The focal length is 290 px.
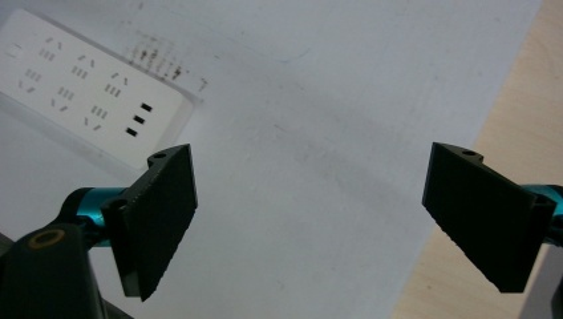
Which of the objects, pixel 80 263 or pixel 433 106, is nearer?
pixel 80 263

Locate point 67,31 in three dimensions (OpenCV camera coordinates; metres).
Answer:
(-0.246, -0.147, 0.329)

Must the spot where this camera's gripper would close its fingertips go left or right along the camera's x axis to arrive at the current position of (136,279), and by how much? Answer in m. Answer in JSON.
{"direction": "left", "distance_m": 0.043}

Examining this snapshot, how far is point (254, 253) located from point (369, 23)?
0.271 metres

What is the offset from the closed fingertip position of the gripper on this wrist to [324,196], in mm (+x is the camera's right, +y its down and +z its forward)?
(35, 30, 178)

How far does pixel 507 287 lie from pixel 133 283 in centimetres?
9.4

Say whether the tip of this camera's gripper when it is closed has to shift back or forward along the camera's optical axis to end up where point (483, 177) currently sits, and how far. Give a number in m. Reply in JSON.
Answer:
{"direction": "back", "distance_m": 0.034}

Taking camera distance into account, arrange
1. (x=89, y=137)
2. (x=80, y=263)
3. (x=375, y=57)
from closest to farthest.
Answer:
(x=80, y=263), (x=89, y=137), (x=375, y=57)

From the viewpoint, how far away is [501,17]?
11.97 inches

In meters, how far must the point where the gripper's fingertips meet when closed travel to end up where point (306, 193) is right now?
0.182

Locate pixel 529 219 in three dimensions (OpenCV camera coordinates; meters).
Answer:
(0.058, 0.014, 0.067)

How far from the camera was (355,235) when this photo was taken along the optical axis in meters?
0.284

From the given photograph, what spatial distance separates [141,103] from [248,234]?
0.168 meters

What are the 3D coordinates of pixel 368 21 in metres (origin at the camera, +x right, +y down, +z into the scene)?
(0.095, -0.149, 0.311)

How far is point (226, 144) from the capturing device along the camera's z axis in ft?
0.991

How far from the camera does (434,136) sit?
0.292 metres

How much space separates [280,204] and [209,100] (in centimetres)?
13.4

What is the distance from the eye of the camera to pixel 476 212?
0.082 meters

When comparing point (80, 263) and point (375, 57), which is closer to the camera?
point (80, 263)

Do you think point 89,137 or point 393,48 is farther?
point 393,48

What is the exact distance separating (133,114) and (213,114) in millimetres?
77

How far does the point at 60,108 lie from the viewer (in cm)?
28.7

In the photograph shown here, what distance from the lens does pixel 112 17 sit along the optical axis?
1.078 ft

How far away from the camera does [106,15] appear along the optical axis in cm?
32.9

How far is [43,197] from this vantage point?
30.4cm

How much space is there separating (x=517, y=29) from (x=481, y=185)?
0.327 metres

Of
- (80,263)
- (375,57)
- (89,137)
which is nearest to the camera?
(80,263)
